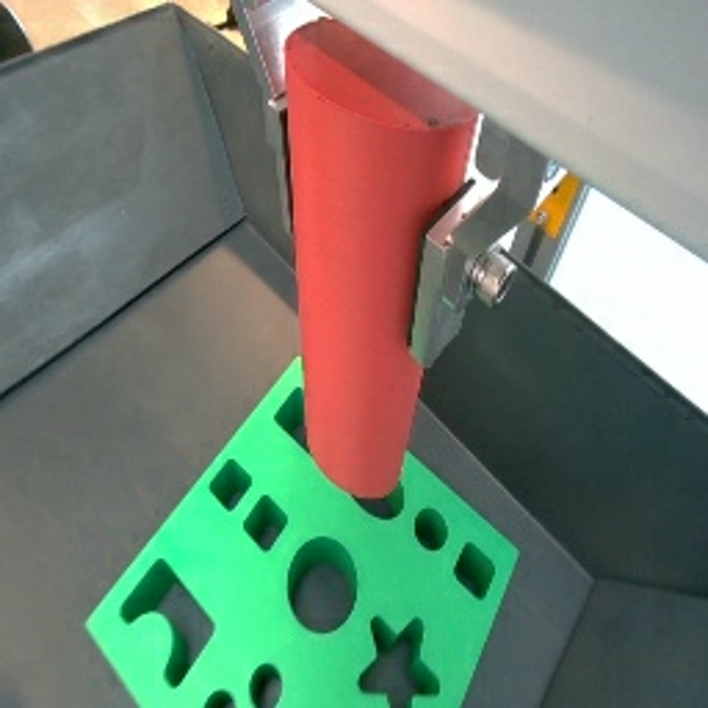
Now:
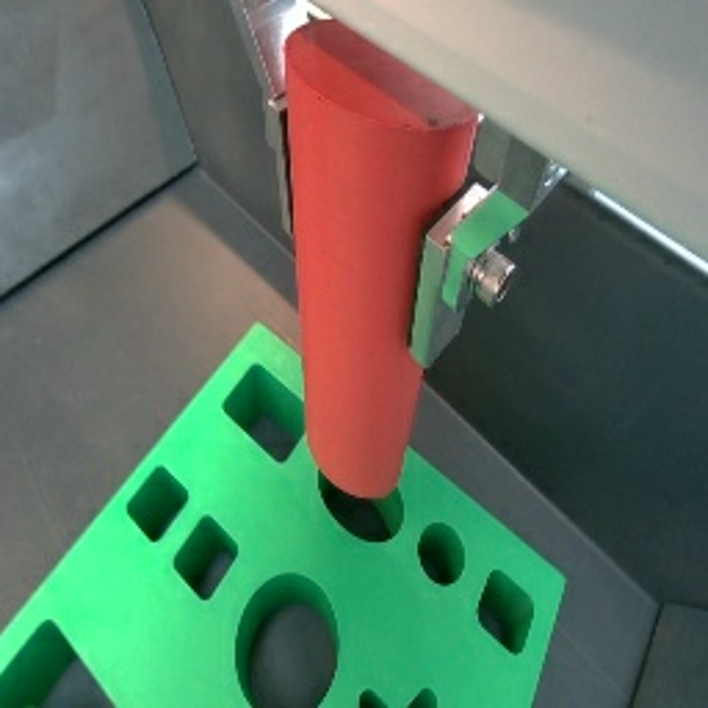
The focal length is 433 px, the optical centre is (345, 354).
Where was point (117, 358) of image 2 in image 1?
[188, 376]
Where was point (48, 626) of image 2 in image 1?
[160, 562]
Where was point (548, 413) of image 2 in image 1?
[515, 432]
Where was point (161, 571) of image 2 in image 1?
[235, 530]
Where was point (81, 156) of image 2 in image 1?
[158, 214]
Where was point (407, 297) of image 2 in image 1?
moved
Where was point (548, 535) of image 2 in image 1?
[514, 524]
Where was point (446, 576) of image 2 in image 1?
[433, 545]
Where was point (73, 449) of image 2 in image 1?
[158, 444]
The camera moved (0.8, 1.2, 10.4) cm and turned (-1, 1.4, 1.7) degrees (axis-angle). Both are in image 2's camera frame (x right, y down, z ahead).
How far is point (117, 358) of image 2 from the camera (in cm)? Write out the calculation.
In image 1: (188, 376)
Lens distortion: small
Without the rotation = (188, 376) rotated by (1, -1.4, -1.7) degrees = (177, 373)
Disparity in x = 177 - 117 = 60 px
Pixels from centre = 177 - 345 = -168 px
Depth = (focal length × move right - pixels from centre × move ahead) / disparity = (433 × 0.8 - (-168) × 10.4) / 60 = (346.4 - (-1747.2)) / 60 = 2093.6 / 60 = 34.9 cm
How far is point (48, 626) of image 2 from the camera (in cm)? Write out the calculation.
In image 1: (160, 562)
Lens distortion: small, but non-square pixels can throw off triangulation
Depth by eye ≈ 22.1 cm
